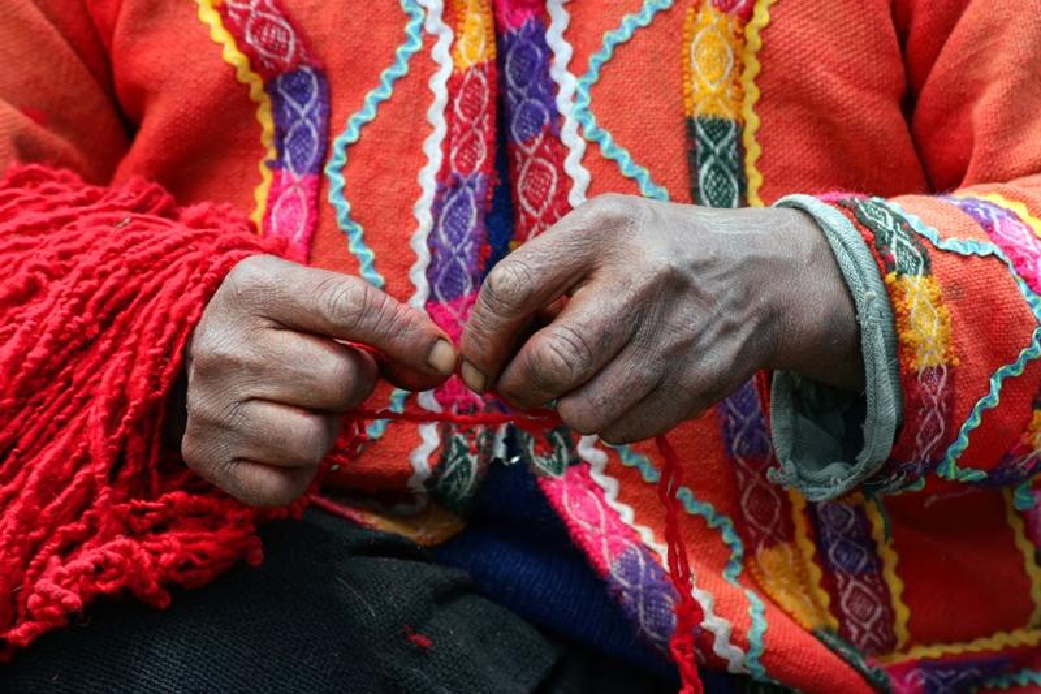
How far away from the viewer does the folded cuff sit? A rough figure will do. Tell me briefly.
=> Relative to the camera, the folded cuff sits at a depth of 0.69 m.
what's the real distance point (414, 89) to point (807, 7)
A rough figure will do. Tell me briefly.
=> A straight line from point (414, 89) to point (807, 7) would be 0.17 m long.
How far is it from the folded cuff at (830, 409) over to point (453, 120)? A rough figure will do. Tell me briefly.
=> The estimated distance from point (453, 120) to the folded cuff at (830, 409) is 0.20 m.
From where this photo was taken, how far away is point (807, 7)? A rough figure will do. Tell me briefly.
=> Measured from the camera, point (807, 7) is 0.71 m away.
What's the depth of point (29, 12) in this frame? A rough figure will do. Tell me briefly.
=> Point (29, 12) is at a depth of 0.77 m.
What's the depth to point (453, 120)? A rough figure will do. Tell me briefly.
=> From where the picture was taken, point (453, 120) is about 0.73 m away.
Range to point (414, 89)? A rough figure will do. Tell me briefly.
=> The camera is separated from point (414, 89) by 0.73 m.
